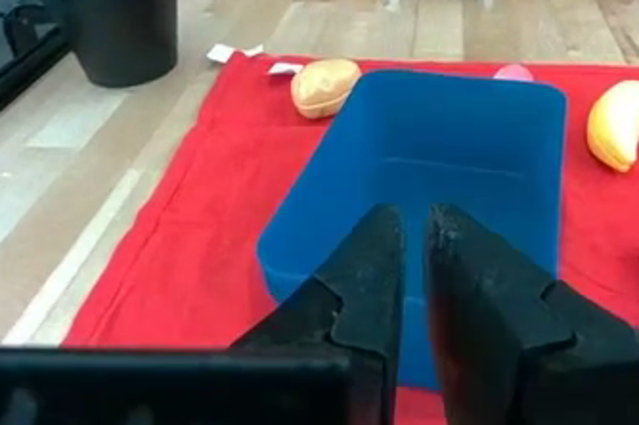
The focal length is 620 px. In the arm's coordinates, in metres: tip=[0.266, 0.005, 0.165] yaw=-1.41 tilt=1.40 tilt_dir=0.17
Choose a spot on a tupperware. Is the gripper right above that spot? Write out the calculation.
Tupperware: at (431, 188)
Where the gripper would land: below the picture
Error right in the picture ≈ 0.029 m
Error up in the picture ≈ 0.240 m
Picture right, in the arm's axes = (cos(yaw), sin(yaw)) = (cos(-1.41), sin(-1.41)) = (0.160, -0.987)
Picture up, in the arm's axes = (-sin(yaw), cos(yaw)) = (0.987, 0.160)
Move = error right × picture right + error up × picture up = 0.029 × (0.160, -0.987) + 0.240 × (0.987, 0.160) = (0.242, 0.010) m
Target = tip + move = (0.266, 0.005) + (0.242, 0.010) = (0.508, 0.015) m
Distance to move = √(0.242² + 0.010²) = 0.242 m
Lined up (within 0.02 m)? 0.242 ≥ 0.02, so no
